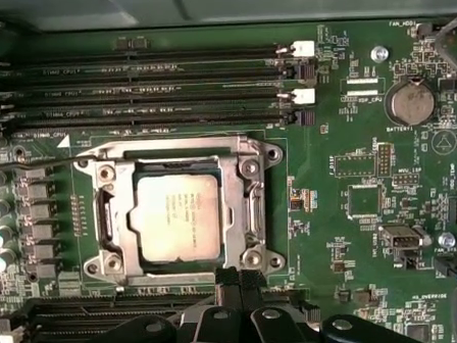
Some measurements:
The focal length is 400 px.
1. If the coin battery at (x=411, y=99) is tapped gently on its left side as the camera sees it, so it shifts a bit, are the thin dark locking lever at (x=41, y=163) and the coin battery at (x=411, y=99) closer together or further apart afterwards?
further apart
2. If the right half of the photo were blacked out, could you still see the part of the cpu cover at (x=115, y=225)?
yes
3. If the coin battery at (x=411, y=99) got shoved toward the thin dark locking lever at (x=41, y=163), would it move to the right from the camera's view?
no
